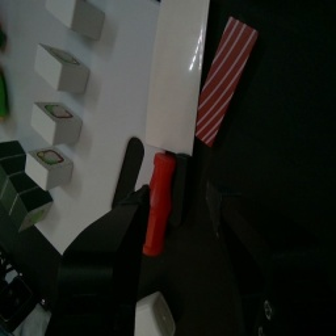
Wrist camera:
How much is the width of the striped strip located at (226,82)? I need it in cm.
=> about 2.2cm
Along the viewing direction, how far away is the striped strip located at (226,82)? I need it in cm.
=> about 16.3cm
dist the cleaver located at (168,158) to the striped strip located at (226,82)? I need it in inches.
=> about 2.7in
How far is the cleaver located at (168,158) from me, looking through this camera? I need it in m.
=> about 0.188m
